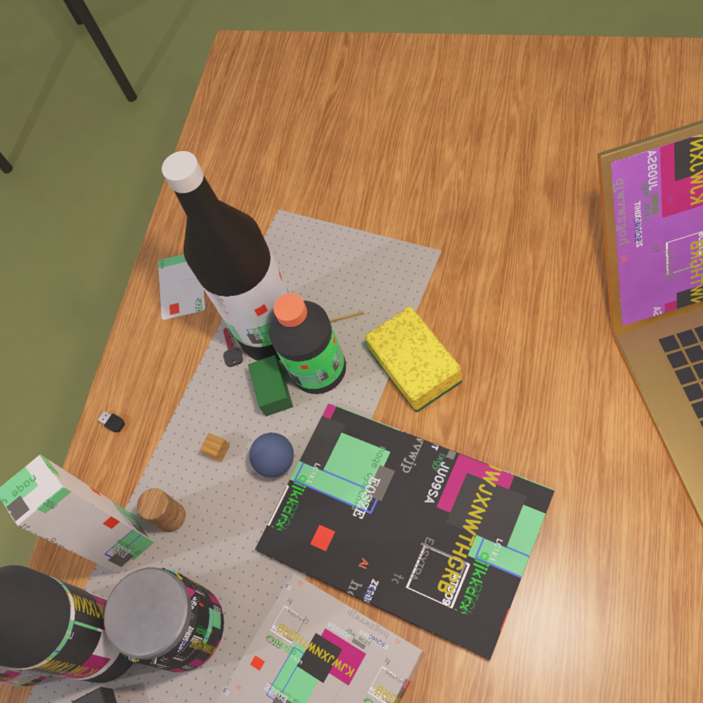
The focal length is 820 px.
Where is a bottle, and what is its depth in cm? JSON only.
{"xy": [306, 344], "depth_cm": 80.7}
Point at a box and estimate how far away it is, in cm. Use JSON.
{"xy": [73, 515], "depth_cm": 71.8}
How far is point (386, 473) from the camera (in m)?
0.837
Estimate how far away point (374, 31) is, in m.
2.181
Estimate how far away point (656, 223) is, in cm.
78.3
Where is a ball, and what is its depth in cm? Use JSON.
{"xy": [271, 455], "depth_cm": 82.9}
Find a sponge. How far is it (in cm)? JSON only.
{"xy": [414, 358], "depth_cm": 85.8}
